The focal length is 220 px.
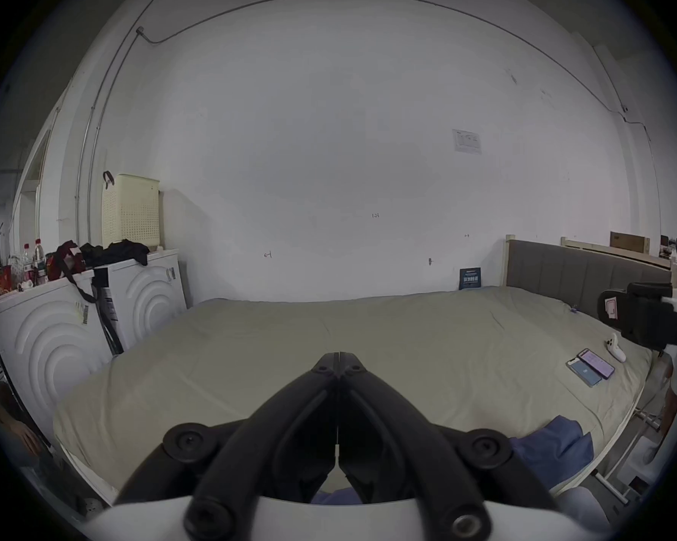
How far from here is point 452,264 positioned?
1236 mm

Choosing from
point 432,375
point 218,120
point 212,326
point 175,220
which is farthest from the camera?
point 175,220

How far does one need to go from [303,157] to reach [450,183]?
0.902 metres

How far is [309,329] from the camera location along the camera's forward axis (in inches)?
32.47

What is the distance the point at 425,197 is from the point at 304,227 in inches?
28.87

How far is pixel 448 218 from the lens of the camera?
1.185 m

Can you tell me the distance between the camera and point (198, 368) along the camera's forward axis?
52.8 cm

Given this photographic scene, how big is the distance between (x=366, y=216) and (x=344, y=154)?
38.5 centimetres

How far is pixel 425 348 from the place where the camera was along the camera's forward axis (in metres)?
0.634

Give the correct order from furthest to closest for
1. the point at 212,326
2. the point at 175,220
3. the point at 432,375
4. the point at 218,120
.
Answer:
the point at 175,220 → the point at 218,120 → the point at 212,326 → the point at 432,375

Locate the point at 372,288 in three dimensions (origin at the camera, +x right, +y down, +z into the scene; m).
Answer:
(0.199, 0.109, 1.257)

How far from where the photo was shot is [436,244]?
121.3cm

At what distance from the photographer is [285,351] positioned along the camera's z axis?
26.13 inches

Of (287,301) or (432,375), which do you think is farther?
(287,301)

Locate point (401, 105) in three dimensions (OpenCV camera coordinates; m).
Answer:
(0.394, -1.030, 1.047)

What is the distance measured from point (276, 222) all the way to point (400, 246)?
732 mm

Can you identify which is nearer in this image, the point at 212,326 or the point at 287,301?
the point at 212,326

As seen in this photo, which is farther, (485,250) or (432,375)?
(485,250)

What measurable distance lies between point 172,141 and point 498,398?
2123mm

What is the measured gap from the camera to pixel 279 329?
0.821m

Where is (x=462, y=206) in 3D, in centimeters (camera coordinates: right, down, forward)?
(78.0, -39.7, 117.0)

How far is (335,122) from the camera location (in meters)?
1.076

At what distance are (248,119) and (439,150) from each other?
1218 mm
